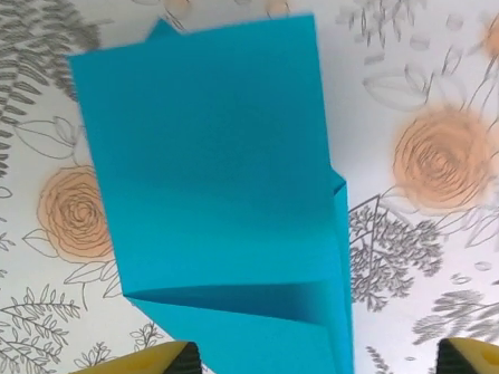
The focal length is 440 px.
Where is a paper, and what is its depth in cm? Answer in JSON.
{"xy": [222, 192], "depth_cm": 16.4}
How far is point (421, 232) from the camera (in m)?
0.178
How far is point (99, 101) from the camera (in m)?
0.165
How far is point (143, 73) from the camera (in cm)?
16.0
